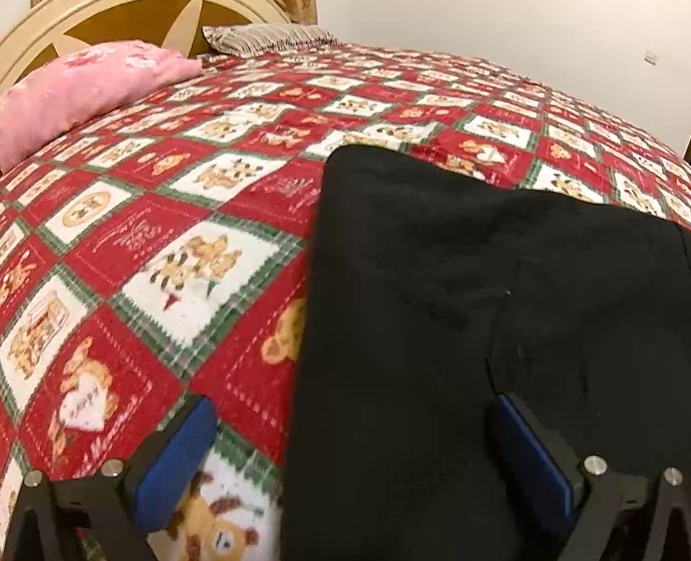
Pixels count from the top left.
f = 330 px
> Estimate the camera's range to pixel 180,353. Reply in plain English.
In this image, the depth of pixel 180,353 is roughly 12.9 centimetres.
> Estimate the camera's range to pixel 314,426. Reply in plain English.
In this image, the depth of pixel 314,426 is roughly 9.2 centimetres.
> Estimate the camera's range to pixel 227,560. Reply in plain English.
In this image, the depth of pixel 227,560 is roughly 7.3 centimetres.
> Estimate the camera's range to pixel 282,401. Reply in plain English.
In this image, the depth of pixel 282,401 is roughly 11.4 centimetres.
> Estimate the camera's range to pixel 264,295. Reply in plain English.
In this image, the depth of pixel 264,295 is roughly 15.2 centimetres.
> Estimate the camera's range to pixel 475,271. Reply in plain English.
In this image, the depth of pixel 475,271 is roughly 13.5 centimetres.
